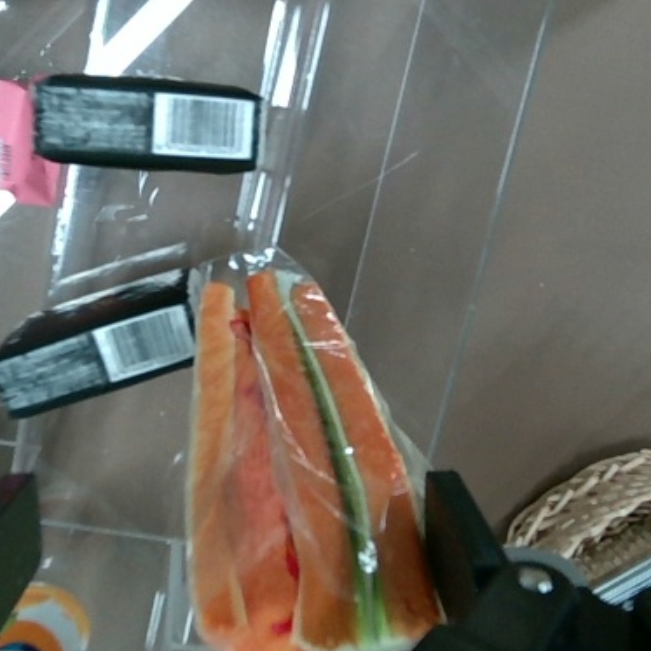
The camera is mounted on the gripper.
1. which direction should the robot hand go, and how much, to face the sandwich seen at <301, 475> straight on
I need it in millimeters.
Right 14 millimeters, up 4 millimeters.
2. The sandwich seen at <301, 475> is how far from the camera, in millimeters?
Approximately 149 millimeters.
